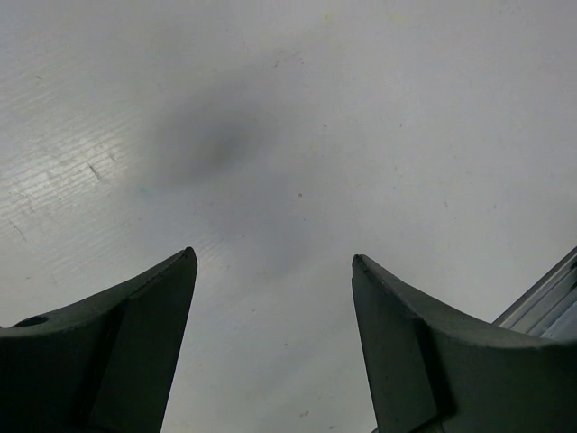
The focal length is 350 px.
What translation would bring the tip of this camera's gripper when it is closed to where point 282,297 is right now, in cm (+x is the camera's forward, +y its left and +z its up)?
(17.6, -0.2, -5.4)

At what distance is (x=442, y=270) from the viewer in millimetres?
392

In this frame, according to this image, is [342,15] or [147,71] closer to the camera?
[147,71]

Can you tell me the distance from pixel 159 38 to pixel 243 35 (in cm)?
6.4

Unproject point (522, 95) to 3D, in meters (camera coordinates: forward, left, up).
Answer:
(0.391, -0.264, 0.139)

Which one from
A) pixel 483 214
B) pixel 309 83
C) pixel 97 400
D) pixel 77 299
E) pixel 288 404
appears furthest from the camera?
pixel 483 214

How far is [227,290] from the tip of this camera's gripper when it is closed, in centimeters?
16.8

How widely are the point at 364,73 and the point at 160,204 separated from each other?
0.211m

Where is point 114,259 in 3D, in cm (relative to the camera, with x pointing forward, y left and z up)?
(26.8, 13.1, -3.1)

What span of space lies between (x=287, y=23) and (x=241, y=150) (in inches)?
4.28

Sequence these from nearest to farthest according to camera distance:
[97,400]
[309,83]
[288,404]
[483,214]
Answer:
1. [97,400]
2. [309,83]
3. [288,404]
4. [483,214]

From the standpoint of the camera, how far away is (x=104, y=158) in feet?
0.830

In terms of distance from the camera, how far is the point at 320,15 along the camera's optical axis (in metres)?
0.293

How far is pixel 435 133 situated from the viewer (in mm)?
357

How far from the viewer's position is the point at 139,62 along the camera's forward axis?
0.251 meters

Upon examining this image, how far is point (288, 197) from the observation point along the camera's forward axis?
12.23 inches

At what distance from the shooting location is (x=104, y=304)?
0.088 metres

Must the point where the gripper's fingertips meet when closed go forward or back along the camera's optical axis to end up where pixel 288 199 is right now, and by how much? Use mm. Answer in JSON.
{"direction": "forward", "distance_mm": 162}

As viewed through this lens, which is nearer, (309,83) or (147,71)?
(147,71)

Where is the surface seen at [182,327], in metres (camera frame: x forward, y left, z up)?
(0.131, 0.039, -0.040)

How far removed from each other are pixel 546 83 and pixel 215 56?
379 mm

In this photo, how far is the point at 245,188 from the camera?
295 mm

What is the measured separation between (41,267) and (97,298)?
202 mm

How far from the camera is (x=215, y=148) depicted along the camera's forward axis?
0.921ft

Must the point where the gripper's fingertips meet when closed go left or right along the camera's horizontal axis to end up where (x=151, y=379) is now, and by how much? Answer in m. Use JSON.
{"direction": "left", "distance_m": 0.034}

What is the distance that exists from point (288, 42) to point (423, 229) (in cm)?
22.8

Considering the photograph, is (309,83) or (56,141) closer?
(56,141)
